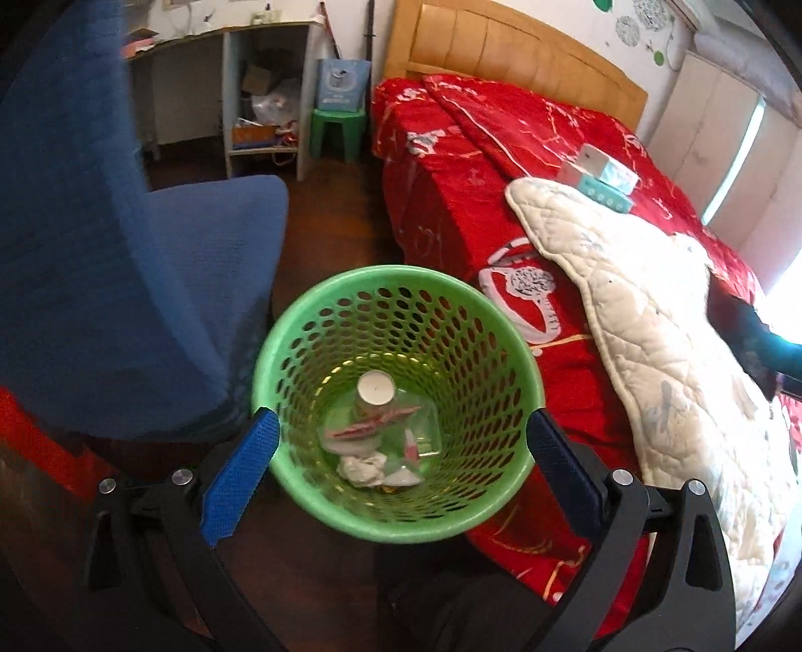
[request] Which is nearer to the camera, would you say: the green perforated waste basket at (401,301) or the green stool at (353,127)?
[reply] green perforated waste basket
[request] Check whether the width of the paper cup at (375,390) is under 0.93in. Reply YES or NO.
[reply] NO
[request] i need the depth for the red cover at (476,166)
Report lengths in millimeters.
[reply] 565
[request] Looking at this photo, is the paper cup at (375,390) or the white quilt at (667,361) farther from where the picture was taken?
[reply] paper cup
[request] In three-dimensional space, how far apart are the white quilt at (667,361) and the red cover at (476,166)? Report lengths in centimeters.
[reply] 51.1
